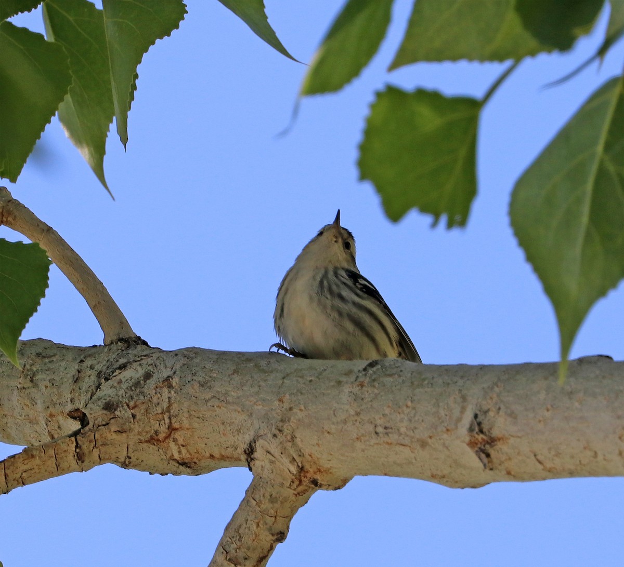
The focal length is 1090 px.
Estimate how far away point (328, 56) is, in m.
0.490
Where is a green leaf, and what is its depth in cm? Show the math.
Location: (421, 153)
Opposite edges: (400, 90), (447, 227)
Size in the image = √((447 - 400)² + (227 - 90)²) = 145 px
True size ≈ 6.8 cm
Depth = focal length · true size / size in the image = 1090 · 6.8 / 145 = 51.1 cm
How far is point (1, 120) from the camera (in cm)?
68.3
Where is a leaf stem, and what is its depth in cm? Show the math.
Location: (498, 83)
Opposite edges: (481, 105), (517, 61)
Size in the image = √((517 - 481)² + (105 - 61)²) = 57 px
True size ≈ 2.7 cm
Depth = focal length · true size / size in the image = 1090 · 2.7 / 57 = 51.6 cm
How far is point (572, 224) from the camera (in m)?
0.501
